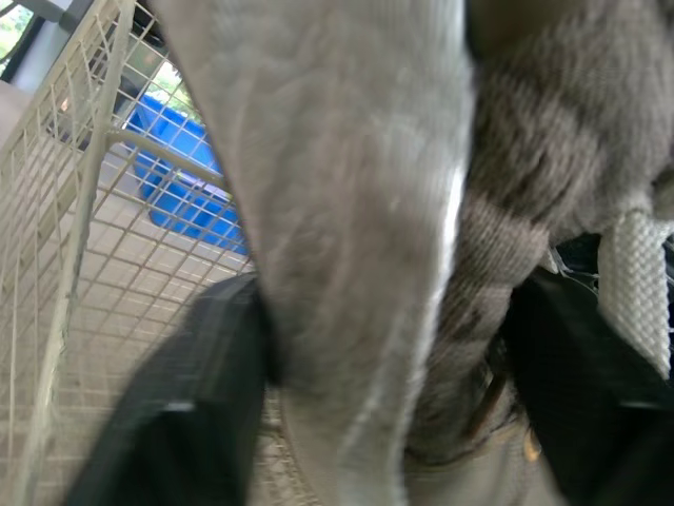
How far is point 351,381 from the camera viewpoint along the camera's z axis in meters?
0.073

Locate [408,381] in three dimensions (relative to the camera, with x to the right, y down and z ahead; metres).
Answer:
(0.011, 0.021, 0.070)

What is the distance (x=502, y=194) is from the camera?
6.2 cm

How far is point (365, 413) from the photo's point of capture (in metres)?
0.075

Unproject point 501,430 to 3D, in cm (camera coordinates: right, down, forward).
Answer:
(3.6, 3.9, 9.3)

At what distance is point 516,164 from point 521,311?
3.4cm

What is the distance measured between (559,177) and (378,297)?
0.107ft

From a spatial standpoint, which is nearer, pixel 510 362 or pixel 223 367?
pixel 223 367

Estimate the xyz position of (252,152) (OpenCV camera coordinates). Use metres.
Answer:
(-0.015, -0.018, 0.072)

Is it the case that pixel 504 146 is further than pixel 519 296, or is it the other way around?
pixel 519 296

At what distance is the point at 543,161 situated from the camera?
6.0cm

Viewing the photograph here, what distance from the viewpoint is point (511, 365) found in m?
0.088

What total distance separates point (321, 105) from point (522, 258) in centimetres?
4.0

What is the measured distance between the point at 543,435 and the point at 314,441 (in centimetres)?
4.3

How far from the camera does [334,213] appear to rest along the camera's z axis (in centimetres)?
6.6

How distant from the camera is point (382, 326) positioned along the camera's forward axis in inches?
2.64

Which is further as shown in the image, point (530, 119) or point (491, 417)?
point (491, 417)

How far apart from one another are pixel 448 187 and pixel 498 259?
0.61 inches

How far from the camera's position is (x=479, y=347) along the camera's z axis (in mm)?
76

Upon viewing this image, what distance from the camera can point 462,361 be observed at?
0.075 m

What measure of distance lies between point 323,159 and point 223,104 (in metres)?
0.023
